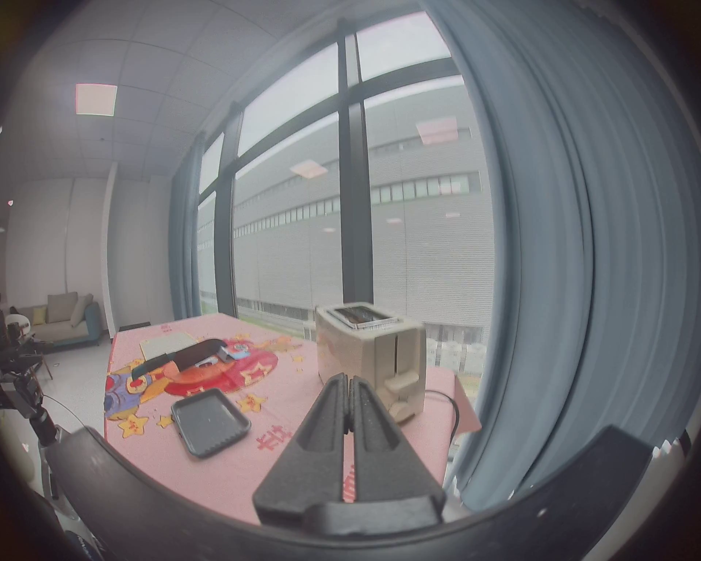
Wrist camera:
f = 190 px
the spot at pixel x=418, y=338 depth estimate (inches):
10
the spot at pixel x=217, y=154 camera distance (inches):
68
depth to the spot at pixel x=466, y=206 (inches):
26
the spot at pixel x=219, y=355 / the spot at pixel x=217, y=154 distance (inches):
96
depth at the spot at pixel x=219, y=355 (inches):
18
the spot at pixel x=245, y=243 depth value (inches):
60
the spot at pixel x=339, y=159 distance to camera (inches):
37
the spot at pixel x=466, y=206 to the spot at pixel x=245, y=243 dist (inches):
64
